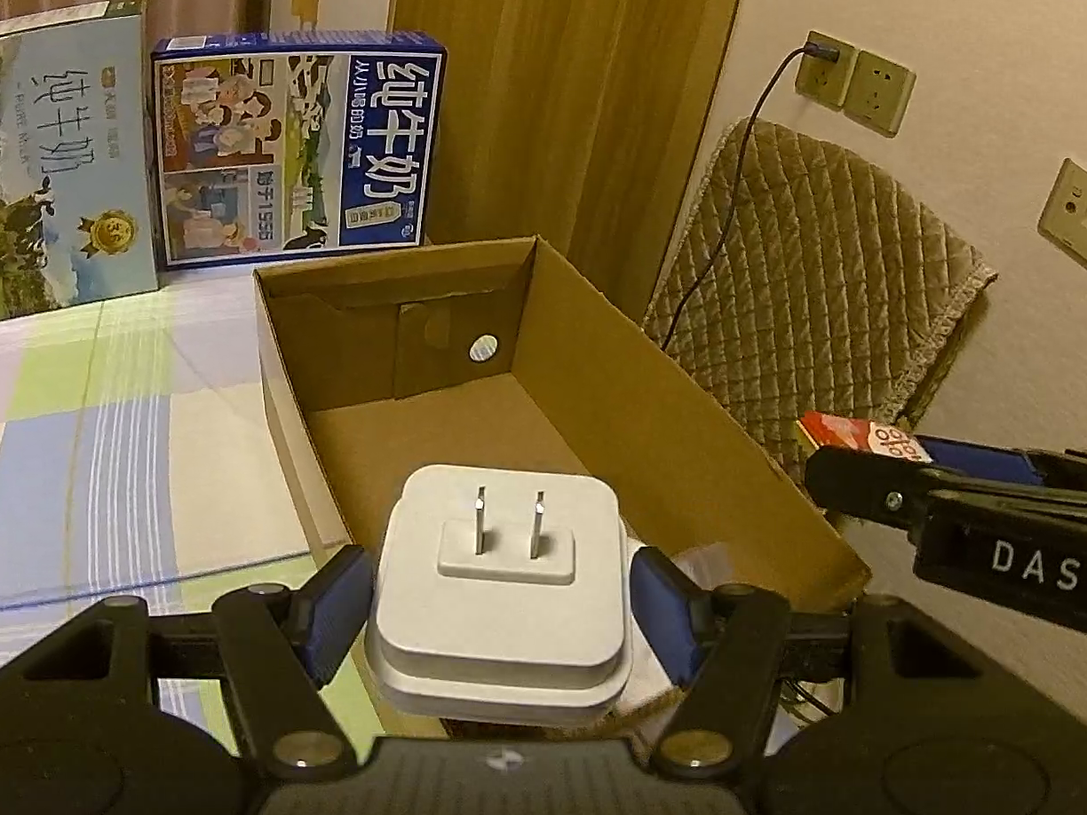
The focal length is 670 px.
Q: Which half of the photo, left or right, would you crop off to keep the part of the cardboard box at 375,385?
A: Right
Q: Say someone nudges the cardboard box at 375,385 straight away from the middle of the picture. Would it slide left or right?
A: Left
